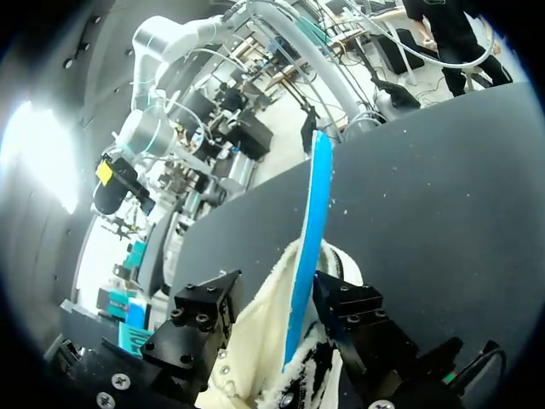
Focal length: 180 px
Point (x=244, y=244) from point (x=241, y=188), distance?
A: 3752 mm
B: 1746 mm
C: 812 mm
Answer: B
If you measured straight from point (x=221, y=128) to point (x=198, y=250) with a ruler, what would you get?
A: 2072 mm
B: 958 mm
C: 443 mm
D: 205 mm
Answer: A
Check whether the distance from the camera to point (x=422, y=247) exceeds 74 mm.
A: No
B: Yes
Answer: B
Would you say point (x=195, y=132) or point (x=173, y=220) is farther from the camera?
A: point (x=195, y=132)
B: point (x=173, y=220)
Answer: A
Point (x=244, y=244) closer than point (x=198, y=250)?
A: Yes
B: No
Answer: A
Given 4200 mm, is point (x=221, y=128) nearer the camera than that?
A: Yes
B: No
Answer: A
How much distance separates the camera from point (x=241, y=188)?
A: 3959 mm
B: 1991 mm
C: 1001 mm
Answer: B
